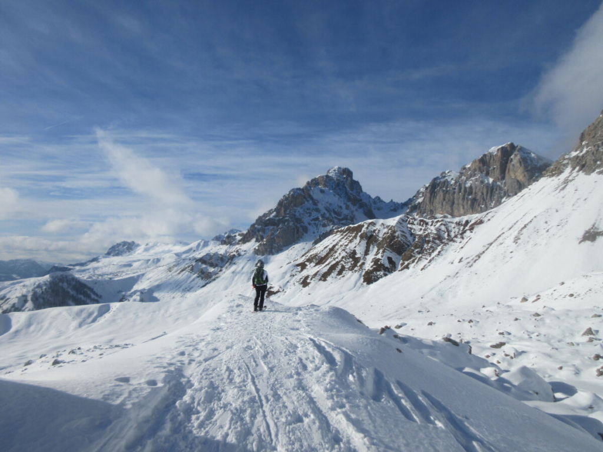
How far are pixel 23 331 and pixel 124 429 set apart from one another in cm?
5055

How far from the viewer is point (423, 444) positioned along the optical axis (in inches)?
171

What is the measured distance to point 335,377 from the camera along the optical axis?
6051 millimetres

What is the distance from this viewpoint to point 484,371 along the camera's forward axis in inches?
397

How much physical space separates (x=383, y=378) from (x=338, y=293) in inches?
2225

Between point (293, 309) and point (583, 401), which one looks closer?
point (583, 401)

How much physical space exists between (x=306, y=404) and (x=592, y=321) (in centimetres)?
1679

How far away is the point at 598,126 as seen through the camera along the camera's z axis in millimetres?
57031

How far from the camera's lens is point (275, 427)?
4504 mm

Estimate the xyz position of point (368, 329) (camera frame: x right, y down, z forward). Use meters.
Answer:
(3.20, 4.93, 12.99)

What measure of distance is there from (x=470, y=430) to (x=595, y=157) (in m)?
64.4

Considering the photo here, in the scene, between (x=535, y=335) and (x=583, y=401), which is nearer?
(x=583, y=401)

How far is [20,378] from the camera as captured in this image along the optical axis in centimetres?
617

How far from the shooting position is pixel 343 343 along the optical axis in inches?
316

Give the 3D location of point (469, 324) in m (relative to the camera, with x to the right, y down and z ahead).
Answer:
(10.19, 5.98, 16.62)

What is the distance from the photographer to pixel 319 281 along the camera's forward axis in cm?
7238

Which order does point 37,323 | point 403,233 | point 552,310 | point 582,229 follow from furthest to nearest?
1. point 403,233
2. point 37,323
3. point 582,229
4. point 552,310

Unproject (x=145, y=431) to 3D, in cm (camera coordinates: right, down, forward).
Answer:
(-233, 308, 411)

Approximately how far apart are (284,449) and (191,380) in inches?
110

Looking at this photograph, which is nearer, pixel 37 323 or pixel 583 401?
pixel 583 401

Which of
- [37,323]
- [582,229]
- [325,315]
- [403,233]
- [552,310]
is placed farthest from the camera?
[403,233]

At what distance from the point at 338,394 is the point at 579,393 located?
8361 mm

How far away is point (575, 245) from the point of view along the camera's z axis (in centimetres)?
3231
